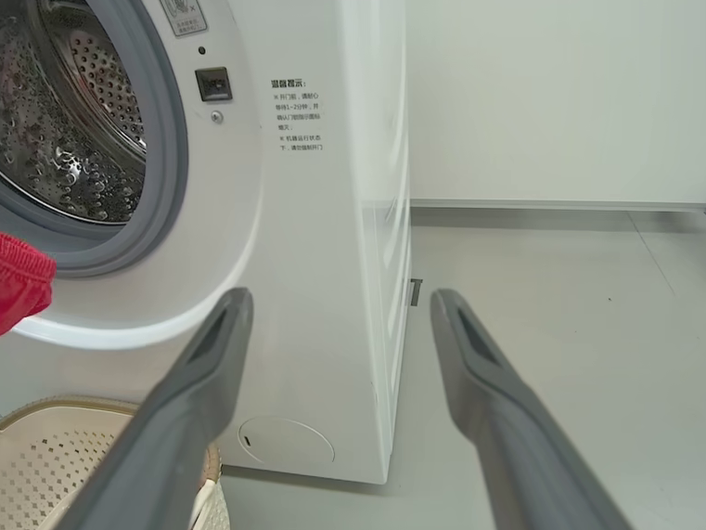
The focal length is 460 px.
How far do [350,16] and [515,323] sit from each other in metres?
0.611

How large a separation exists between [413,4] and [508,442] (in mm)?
845

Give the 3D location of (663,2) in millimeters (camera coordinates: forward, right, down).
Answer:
(734, 472, -400)

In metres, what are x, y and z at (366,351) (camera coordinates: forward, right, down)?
(0.397, 0.010, 0.075)

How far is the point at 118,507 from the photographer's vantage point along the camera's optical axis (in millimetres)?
59

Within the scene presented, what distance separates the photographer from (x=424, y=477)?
0.543m

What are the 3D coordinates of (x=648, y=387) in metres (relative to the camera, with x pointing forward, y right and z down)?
(0.646, 0.411, 0.171)

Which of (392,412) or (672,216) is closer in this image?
(392,412)

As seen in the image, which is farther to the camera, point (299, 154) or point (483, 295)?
point (483, 295)

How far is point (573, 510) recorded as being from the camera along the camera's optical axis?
65mm

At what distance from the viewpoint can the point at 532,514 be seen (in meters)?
0.066

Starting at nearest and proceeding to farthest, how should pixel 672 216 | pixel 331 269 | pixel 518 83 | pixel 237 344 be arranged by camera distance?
pixel 237 344
pixel 331 269
pixel 518 83
pixel 672 216

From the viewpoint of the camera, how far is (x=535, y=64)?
2.650 feet

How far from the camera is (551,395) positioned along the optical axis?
2.093ft

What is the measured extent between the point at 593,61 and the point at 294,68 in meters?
0.707

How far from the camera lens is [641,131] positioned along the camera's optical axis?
2.765 feet

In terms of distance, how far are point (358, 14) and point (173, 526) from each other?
0.292m

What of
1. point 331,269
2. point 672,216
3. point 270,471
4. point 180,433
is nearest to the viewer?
point 180,433

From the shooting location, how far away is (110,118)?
0.748 metres

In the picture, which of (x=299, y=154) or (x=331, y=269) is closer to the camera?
(x=299, y=154)

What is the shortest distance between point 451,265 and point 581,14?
45.5 centimetres

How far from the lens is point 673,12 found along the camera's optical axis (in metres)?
0.740

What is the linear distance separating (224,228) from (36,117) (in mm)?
484
